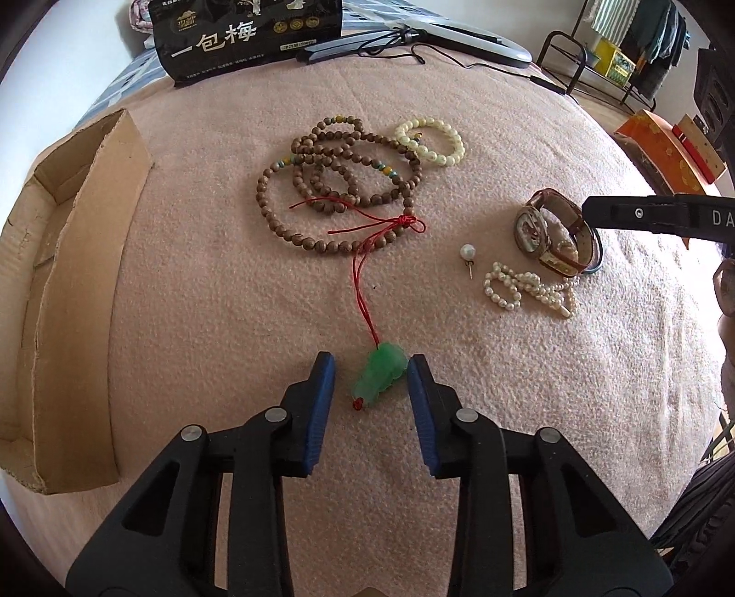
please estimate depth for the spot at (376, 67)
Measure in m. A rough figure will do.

Around 0.26 m

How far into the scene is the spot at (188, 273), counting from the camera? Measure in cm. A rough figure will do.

Around 14 cm

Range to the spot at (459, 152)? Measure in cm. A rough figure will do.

Around 19 cm

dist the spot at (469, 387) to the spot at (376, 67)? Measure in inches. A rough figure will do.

Around 13 in

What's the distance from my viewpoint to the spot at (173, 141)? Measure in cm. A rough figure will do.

Around 19 cm

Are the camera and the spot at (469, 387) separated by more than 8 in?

No

